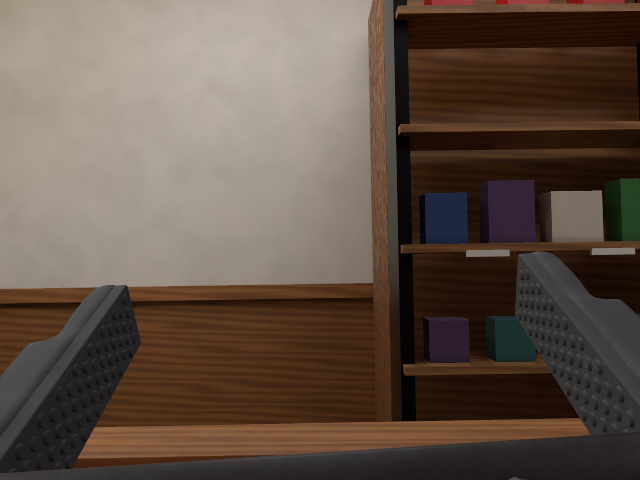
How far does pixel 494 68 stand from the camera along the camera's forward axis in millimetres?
2833

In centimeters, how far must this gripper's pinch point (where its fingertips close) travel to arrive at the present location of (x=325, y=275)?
347.8

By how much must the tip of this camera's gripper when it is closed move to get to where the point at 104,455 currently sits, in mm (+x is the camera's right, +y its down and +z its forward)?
(-354, 336, 761)

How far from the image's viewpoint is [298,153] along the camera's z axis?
366.2 cm

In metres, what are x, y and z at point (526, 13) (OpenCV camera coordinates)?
(0.869, -0.953, 2.367)

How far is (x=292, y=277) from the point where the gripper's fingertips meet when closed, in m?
3.480

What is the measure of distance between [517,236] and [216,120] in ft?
6.951

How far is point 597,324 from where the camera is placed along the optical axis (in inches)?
4.68

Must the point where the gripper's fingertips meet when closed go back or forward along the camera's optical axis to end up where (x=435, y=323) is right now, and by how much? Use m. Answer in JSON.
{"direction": "forward", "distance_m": 2.215}

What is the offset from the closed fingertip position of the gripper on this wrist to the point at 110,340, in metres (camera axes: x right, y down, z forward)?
(-0.055, 0.009, -0.016)

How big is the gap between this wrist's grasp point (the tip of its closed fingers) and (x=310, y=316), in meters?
3.423

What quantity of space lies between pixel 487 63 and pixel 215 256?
198.3cm

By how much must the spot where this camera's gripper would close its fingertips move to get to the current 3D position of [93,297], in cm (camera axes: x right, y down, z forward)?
(-6.3, -0.2, -1.0)

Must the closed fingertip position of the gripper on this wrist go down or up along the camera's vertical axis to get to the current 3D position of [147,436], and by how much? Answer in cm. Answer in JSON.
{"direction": "down", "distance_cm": 41.9}

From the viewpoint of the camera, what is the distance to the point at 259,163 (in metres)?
3.657

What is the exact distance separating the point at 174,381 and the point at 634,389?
3666 millimetres

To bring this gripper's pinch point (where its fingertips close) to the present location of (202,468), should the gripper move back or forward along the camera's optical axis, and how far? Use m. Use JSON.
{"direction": "back", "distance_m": 0.089}

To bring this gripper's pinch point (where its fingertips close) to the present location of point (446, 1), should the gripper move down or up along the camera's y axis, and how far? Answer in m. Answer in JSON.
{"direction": "up", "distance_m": 1.049}

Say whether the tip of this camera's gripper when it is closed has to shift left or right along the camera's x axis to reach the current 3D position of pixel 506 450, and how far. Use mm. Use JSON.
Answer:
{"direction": "right", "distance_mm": 23}

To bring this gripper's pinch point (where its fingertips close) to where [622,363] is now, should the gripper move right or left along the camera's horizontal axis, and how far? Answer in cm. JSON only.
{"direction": "right", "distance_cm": 5.7}
